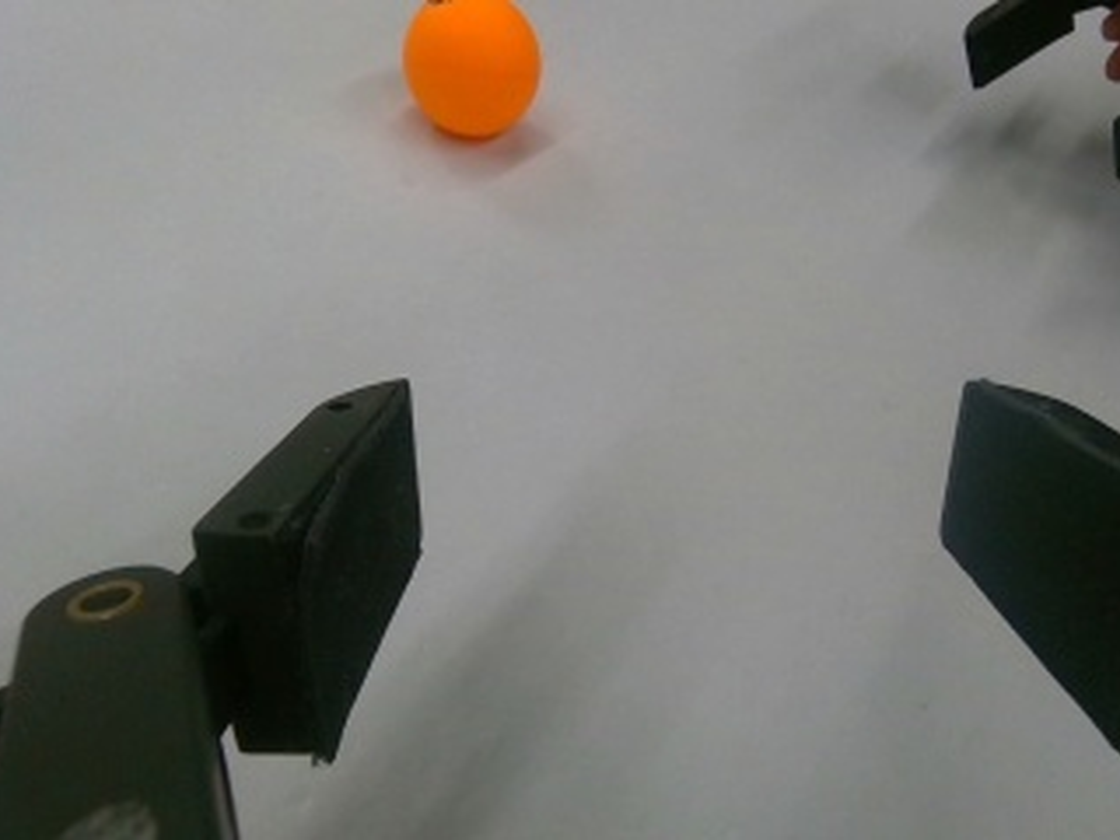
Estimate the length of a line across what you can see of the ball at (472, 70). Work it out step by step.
Actual size ≈ 3.9 cm
Edge pixels: (404, 70), (540, 70)
Size in the image = 540 - 404 = 136 px
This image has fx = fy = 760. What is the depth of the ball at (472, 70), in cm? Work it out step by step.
Depth = focal length × actual size / size in the image = 760 × 3.9 / 136 = 21.8 cm
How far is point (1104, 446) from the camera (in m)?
0.08
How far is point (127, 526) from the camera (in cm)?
14.3
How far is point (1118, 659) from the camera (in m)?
0.07
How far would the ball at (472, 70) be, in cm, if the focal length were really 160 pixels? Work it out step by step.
Depth = focal length × actual size / size in the image = 160 × 3.9 / 136 = 4.6 cm
